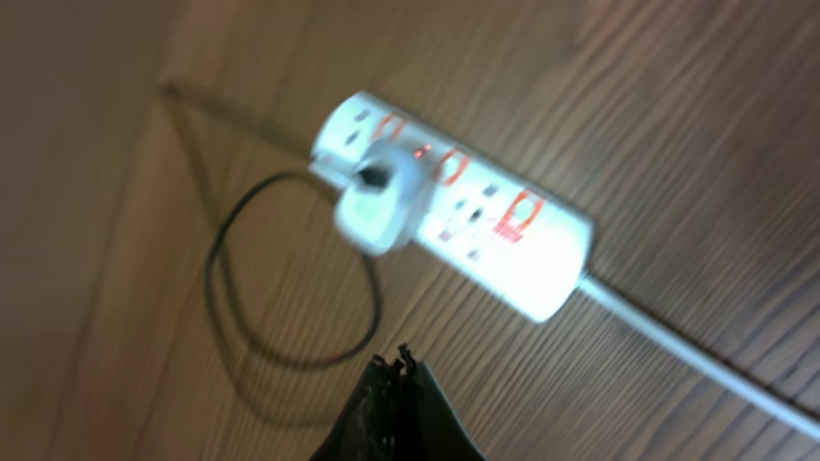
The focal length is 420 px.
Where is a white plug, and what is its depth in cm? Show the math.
Position in the image: (382, 204)
Edges: (360, 249), (410, 150)
Size in the image = √((410 − 360)² + (249 − 150)²) = 111 px
True size ≈ 7.2 cm
Depth = focal length × true size / size in the image = 420 × 7.2 / 111 = 27.2 cm
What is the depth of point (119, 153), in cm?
46.5
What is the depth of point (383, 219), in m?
0.257
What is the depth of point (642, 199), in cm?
24.1
